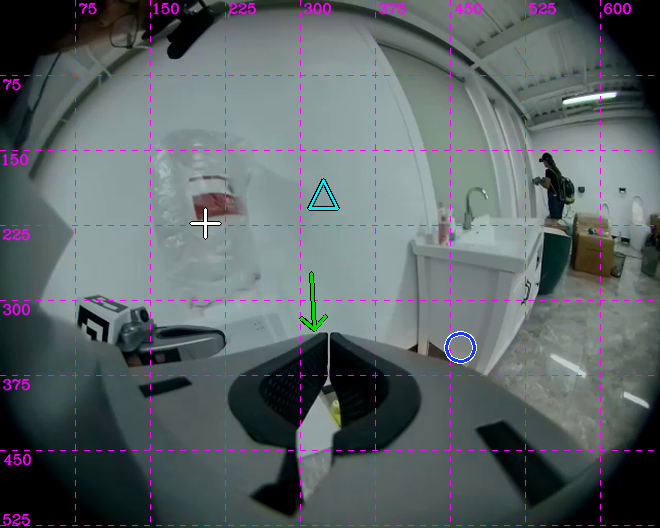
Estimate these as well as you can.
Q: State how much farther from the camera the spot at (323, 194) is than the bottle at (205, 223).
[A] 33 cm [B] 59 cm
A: [A]
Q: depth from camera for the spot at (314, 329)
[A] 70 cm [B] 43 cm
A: [A]
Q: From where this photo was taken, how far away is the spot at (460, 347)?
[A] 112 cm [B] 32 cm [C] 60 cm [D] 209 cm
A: [C]
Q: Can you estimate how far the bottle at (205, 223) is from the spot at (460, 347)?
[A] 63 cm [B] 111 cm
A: [B]
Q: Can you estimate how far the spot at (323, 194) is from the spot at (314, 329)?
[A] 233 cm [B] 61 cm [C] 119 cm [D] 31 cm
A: [B]
